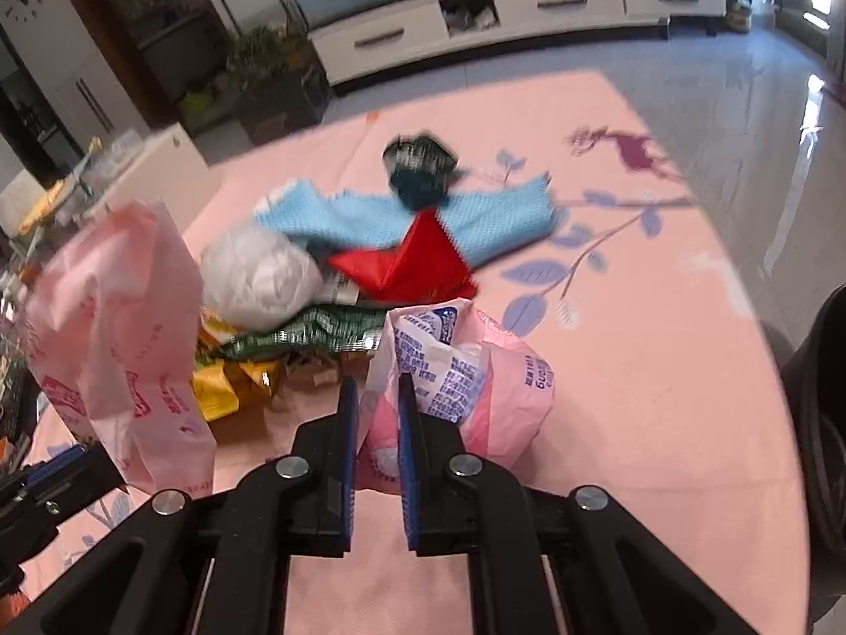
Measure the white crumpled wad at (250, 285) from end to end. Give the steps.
Actual size: about 6.1 cm
Endpoints: (224, 320), (286, 238)
Size in the image = sqrt((286 - 224)^2 + (320 - 238)^2) = 103 px
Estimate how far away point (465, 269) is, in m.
0.264
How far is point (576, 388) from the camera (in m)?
0.208
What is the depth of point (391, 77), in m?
1.774
